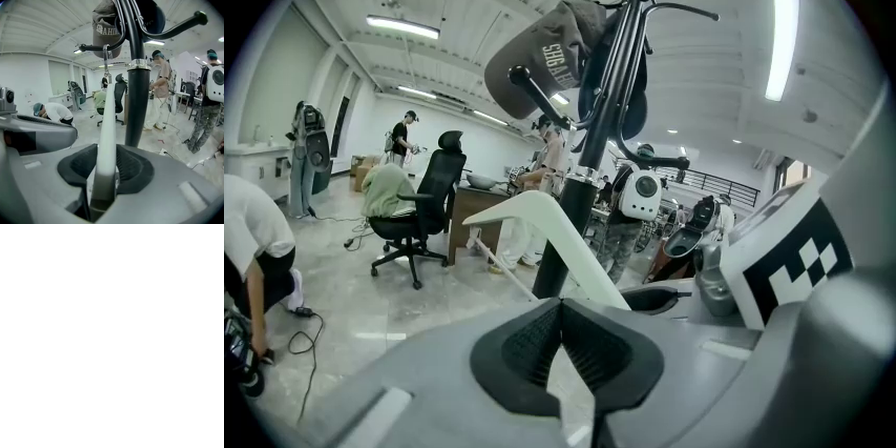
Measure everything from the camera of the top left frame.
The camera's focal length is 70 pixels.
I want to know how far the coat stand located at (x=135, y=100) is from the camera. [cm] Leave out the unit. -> 14.5
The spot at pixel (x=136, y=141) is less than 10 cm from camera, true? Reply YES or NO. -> NO
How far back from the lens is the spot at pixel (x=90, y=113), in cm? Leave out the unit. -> 242.8
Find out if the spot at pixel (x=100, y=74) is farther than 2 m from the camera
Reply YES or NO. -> YES
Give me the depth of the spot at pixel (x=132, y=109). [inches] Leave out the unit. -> 6.2
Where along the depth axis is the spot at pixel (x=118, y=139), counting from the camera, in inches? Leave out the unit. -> 48.6
